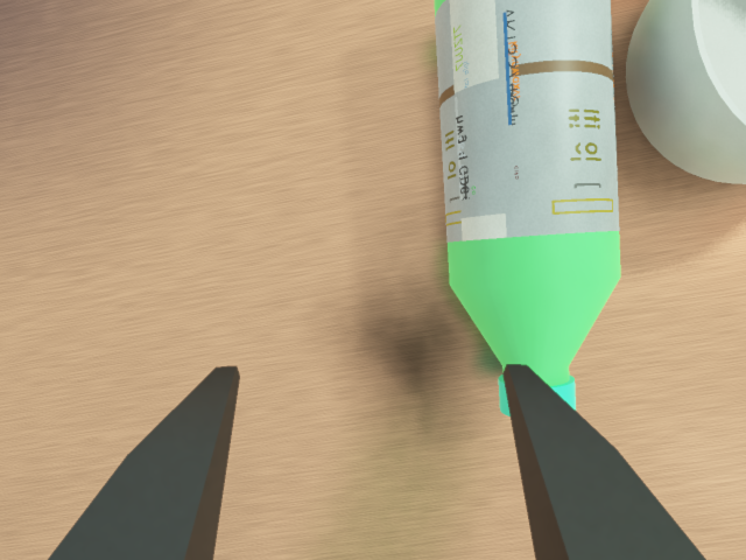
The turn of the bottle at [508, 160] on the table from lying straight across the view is 86°.
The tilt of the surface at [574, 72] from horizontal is 19°.
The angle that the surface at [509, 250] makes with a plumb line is 66°.
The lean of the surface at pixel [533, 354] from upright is 58°.
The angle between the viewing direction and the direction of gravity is 6°.
